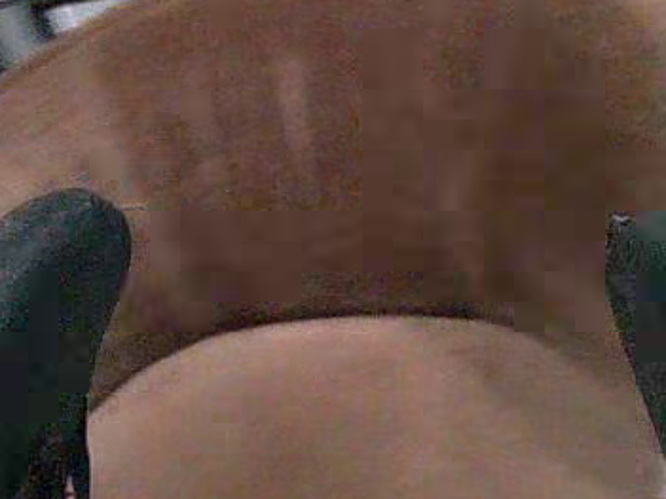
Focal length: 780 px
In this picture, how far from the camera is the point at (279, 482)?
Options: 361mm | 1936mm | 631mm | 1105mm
631mm
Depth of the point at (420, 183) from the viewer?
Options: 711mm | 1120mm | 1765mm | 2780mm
711mm
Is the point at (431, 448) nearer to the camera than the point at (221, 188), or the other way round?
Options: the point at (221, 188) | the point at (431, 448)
the point at (431, 448)
